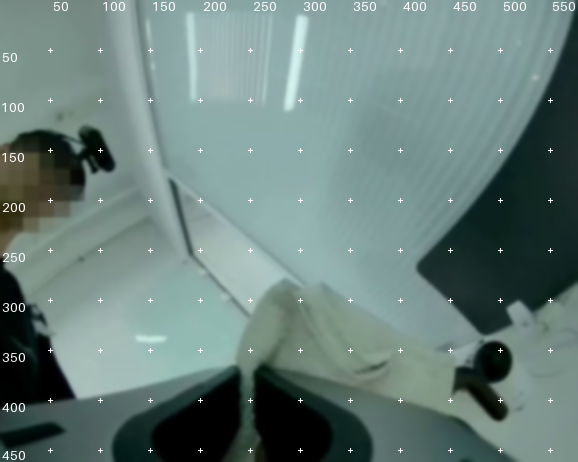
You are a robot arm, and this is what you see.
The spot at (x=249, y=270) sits 1.75 meters from the camera.
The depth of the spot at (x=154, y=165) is 1.24 meters.
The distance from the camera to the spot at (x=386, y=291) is 0.54 meters.
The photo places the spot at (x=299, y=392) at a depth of 0.07 meters.
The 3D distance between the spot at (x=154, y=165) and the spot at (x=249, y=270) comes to 1.14 meters.
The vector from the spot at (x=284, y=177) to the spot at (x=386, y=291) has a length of 0.43 meters.
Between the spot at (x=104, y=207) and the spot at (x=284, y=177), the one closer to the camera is the spot at (x=284, y=177).
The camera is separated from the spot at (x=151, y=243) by 1.96 meters.
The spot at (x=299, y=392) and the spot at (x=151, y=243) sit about 2.43 meters from each other.
